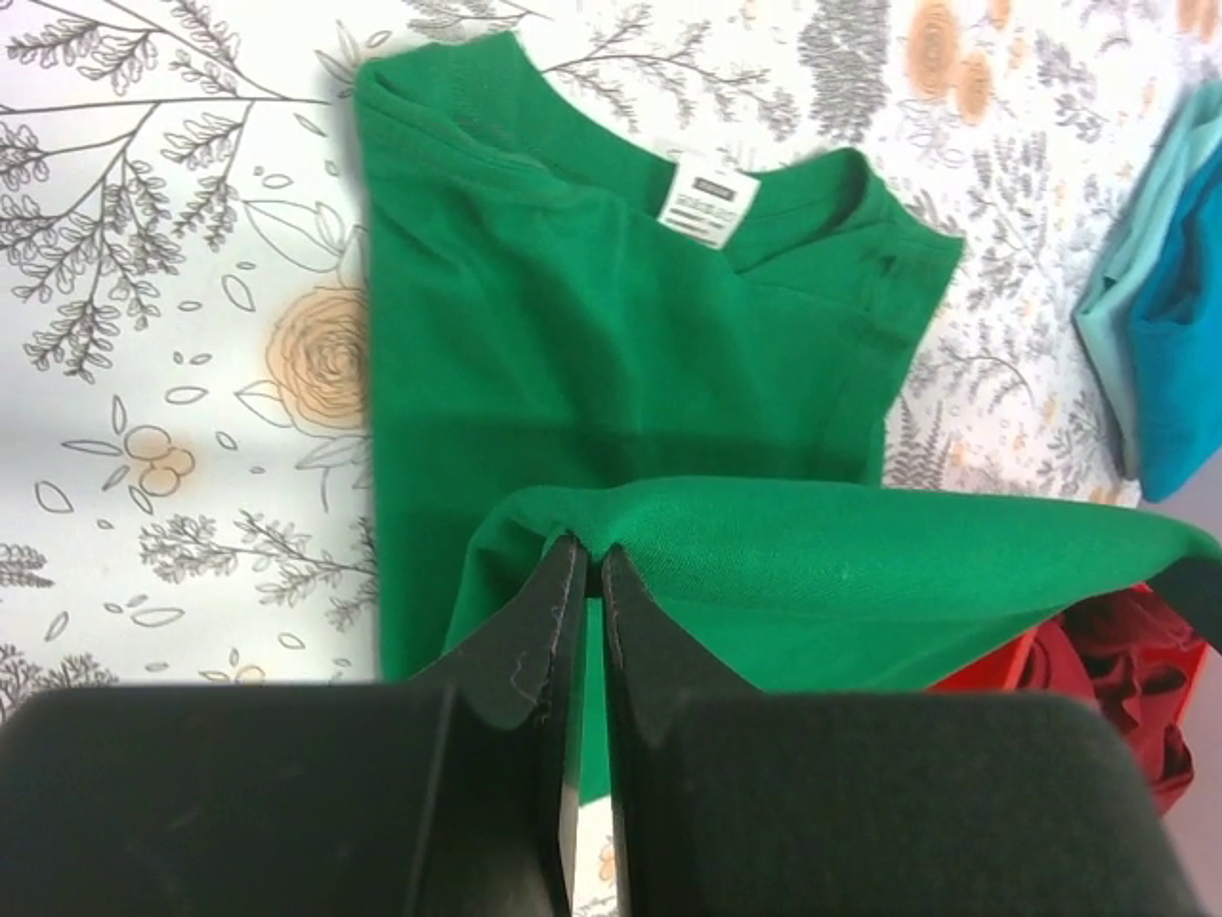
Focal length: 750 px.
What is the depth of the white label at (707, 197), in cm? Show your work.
True size ≈ 2.6 cm
Edges: (692, 237), (719, 169)
Apparent size = √((719 - 692)² + (237 - 169)²) = 73 px
Depth = focal length × true size / apparent size = 750 × 2.6 / 73 = 26.7 cm
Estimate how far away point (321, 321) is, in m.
0.20
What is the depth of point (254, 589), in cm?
20.2
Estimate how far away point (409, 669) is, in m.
0.23
